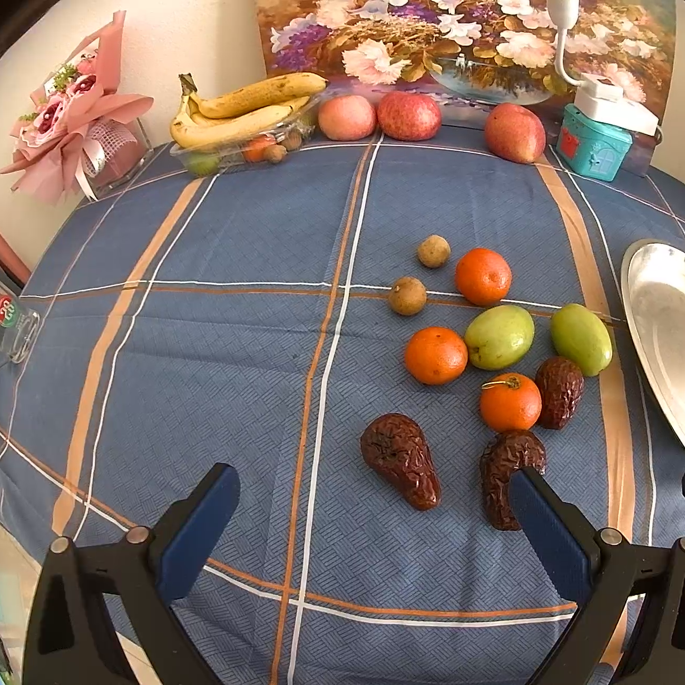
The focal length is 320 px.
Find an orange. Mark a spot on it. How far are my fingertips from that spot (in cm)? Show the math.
Where the fingertips would meet: at (370, 454), depth ≈ 13.1 cm
Orange: at (437, 353), depth ≈ 17.5 cm
Forward = object depth − fingertip depth = 17.5 − 13.1 = 4.4 cm
Right of the fingertips ≈ 3.7 cm
Down from the fingertips ≈ -4.4 cm
Total distance = √(forward² + right² + down²) = √(4.4² + 3.7² + (-4.4)²) = 7.2 cm
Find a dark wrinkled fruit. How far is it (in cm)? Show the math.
Pixel: (393, 446)
Opposite edges: (388, 481), (425, 440)
Apparent size = √((425 − 388)² + (481 − 440)²) = 55 px
Real size ≈ 2.8 cm
Distance from the camera = focal length × real size / apparent size = 320 × 2.8 / 55 = 16.3 cm
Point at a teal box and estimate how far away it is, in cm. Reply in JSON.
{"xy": [595, 148], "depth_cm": 24.6}
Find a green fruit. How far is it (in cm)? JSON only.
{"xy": [498, 336], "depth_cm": 17.4}
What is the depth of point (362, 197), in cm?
26.9
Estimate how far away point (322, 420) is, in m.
0.19
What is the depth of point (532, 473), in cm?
9.4
